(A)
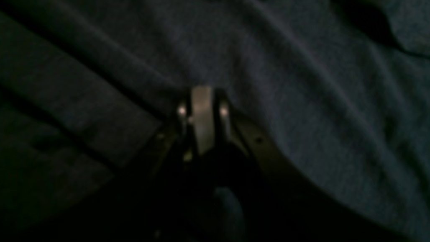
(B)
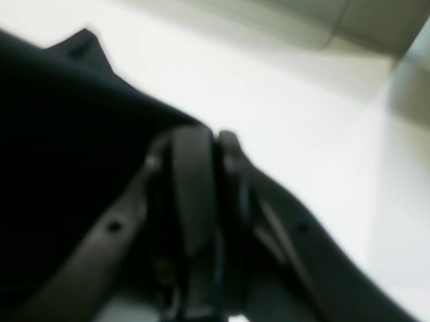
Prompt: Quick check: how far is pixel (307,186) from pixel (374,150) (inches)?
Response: about 4.4 inches

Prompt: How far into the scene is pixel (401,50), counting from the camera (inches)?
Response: about 25.4 inches

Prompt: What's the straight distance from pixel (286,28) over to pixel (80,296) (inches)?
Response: about 24.0 inches

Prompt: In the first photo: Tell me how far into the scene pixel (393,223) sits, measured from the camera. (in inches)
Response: about 5.0 inches

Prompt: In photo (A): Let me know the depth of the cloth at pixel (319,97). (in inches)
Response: about 5.3 inches

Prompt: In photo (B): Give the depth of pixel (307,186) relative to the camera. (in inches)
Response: about 17.5 inches

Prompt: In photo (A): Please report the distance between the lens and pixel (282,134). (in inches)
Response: about 5.1 inches

